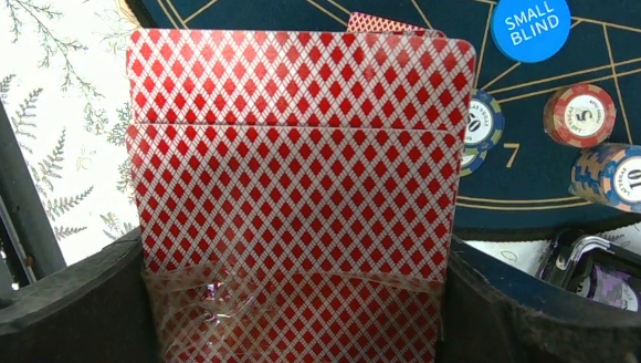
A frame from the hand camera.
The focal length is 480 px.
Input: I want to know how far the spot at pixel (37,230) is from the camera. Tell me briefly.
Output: Measured from the camera, the spot at pixel (37,230) is 313 millimetres away.
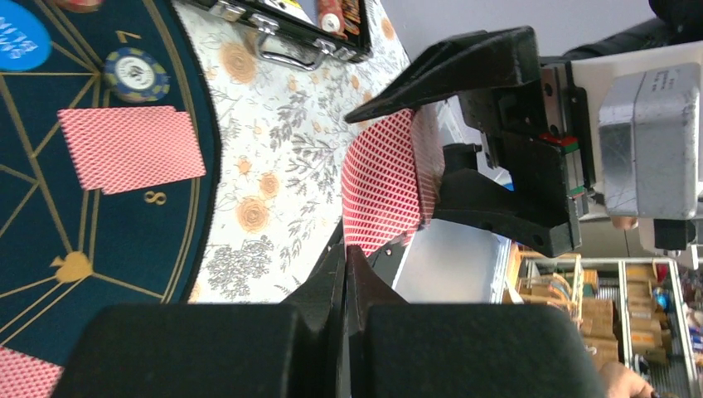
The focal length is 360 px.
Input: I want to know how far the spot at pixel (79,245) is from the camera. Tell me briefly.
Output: Measured from the camera, the spot at pixel (79,245) is 266 millimetres away.
